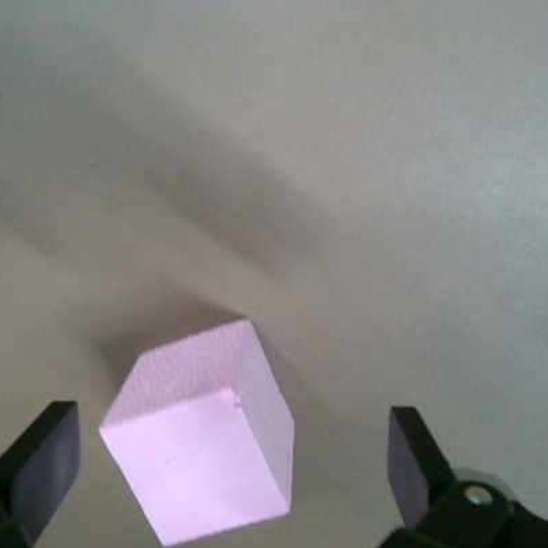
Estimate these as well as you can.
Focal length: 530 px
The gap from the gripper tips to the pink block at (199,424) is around 4.8 centimetres.
